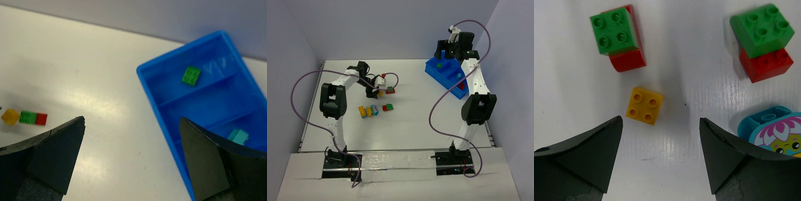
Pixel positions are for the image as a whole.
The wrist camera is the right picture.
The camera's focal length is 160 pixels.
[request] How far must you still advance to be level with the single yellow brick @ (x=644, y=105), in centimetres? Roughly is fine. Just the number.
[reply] 2
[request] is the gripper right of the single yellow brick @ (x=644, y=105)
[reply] yep
